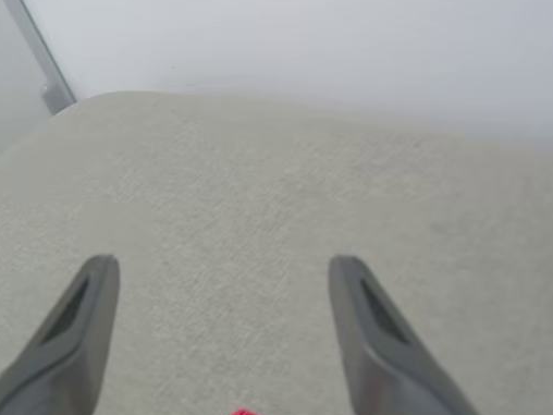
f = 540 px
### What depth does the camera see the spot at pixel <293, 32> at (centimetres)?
65.3 centimetres

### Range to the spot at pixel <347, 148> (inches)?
18.1 inches

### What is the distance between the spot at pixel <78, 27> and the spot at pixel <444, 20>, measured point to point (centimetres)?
63.2 centimetres

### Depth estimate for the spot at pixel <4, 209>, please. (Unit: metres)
0.501 metres

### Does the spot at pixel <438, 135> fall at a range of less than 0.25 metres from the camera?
no

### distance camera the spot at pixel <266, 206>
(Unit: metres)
0.415 metres

